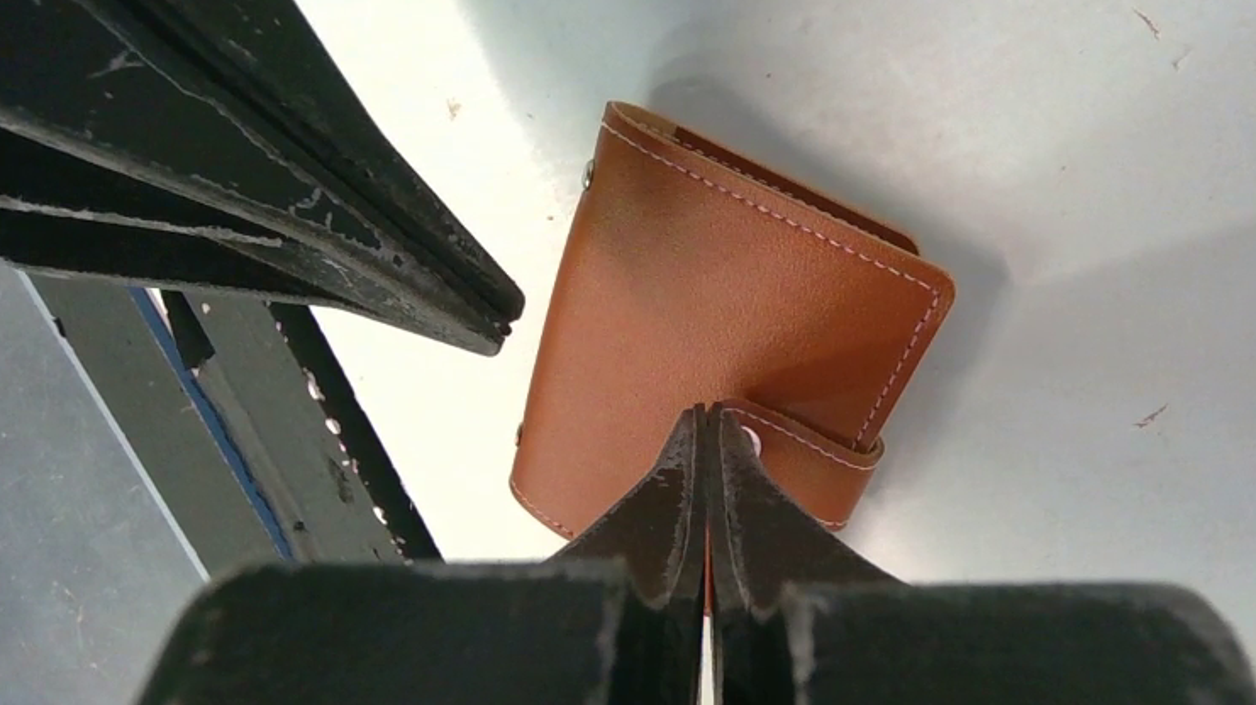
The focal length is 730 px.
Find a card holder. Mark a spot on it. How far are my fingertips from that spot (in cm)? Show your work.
Where the fingertips would meet: at (708, 426), depth: about 14.9 cm
Card holder: at (743, 299), depth: about 14.7 cm
Ahead = object depth - fingertip depth = 14.7 - 14.9 = -0.2 cm
Right of the fingertips: about 0.7 cm
Down from the fingertips: about -2.6 cm
Straight-line distance = sqrt(ahead^2 + right^2 + down^2) = sqrt((-0.2)^2 + 0.7^2 + (-2.6)^2) = 2.7 cm
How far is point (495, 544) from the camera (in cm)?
22.8
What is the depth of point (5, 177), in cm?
9.6
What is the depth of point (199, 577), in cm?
30.7
